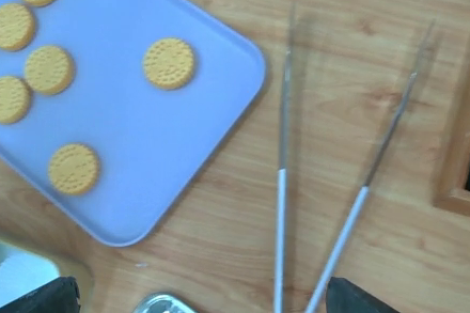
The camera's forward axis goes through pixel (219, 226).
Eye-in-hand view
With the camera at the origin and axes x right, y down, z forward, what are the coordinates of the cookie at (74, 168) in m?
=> [-0.131, -0.053, 0.417]
